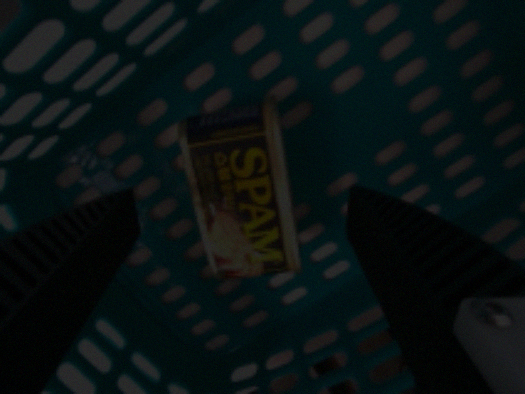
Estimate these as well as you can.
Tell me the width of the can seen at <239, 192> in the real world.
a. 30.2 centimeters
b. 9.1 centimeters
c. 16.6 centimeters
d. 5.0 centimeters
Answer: d
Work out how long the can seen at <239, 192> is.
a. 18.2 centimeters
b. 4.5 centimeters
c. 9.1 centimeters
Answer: c
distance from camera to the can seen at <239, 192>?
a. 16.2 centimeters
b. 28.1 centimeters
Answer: a
